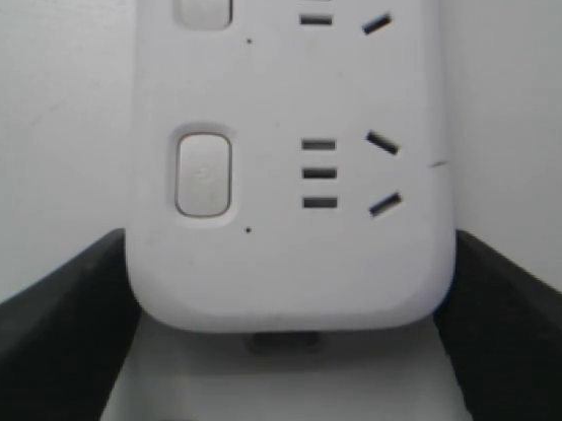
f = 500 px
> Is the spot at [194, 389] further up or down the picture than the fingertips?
down
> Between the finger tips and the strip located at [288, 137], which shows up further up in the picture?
the strip located at [288, 137]
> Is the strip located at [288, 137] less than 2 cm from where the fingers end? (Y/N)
N
